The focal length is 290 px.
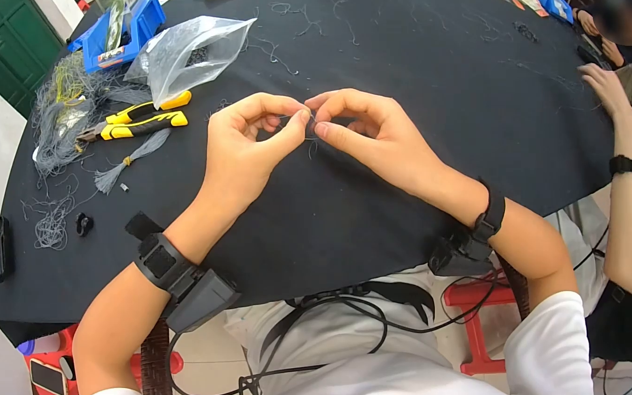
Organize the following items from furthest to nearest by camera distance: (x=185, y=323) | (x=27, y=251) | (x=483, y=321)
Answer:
(x=483, y=321)
(x=27, y=251)
(x=185, y=323)

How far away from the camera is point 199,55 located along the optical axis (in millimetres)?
383

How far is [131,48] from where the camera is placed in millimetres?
357

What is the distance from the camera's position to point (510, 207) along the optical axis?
22.3 cm

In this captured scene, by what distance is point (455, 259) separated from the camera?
0.224 metres

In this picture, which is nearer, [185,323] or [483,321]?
[185,323]

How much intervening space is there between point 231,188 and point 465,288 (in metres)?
0.992

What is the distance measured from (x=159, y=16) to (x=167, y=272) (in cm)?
51.7

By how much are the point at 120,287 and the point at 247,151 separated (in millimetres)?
155

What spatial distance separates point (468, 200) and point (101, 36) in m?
0.634

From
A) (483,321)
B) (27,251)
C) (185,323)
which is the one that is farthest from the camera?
(483,321)

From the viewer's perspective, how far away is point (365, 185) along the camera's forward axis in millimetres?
287

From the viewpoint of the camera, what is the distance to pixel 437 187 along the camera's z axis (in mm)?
218

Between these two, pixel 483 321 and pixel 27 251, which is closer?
pixel 27 251

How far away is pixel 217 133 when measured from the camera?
0.213m

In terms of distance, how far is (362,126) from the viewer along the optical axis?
0.287 meters

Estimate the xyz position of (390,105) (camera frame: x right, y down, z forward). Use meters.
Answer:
(0.063, -0.075, 0.219)

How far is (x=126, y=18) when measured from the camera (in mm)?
345

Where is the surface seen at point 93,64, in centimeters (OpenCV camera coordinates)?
(-38.6, -25.4, 35.6)

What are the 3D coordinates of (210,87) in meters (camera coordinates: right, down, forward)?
(-0.142, -0.156, 0.358)

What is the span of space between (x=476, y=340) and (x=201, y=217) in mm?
984

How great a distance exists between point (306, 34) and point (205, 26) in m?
0.179
